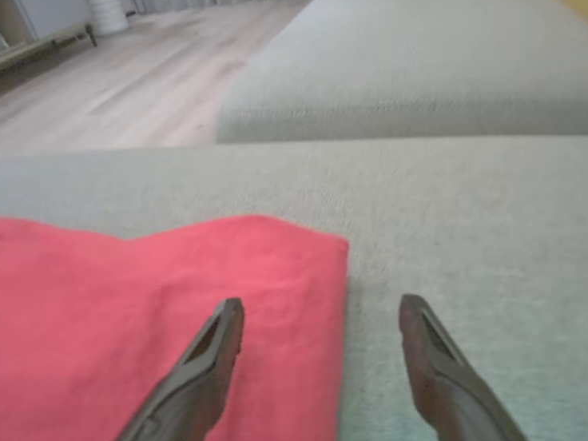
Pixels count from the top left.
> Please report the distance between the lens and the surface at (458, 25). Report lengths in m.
The surface at (458, 25) sits about 0.583 metres away.
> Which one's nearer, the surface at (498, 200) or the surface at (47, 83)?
The surface at (498, 200) is the nearer one.
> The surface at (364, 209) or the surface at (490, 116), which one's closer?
The surface at (364, 209) is in front.
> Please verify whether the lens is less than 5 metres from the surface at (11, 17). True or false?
true
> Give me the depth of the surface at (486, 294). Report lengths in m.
0.154 metres from the camera.
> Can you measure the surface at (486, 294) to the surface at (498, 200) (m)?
Best guess: 0.075 metres.
